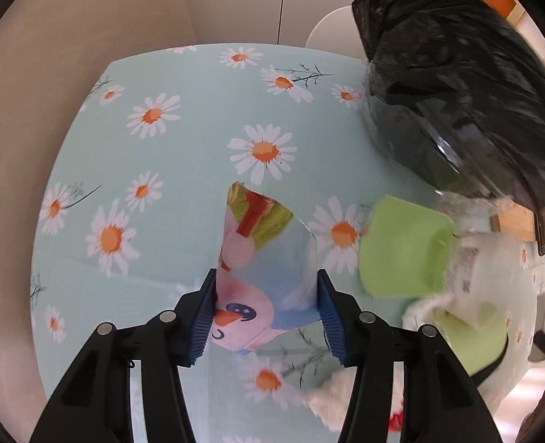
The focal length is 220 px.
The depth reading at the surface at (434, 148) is 12.8 centimetres.
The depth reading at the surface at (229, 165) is 18.4 centimetres.
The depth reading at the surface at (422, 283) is 14.8 centimetres.
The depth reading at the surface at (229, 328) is 9.8 centimetres.
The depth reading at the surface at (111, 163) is 17.7 centimetres.
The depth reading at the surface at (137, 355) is 5.9 centimetres.
